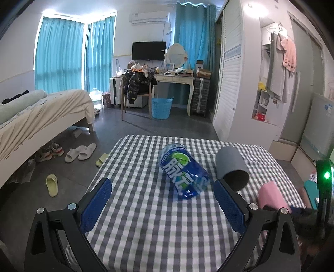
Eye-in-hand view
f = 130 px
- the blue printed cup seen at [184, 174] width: 6 cm
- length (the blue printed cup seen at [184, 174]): 12 cm
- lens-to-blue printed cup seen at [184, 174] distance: 21 cm
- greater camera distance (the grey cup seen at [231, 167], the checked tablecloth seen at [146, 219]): the grey cup
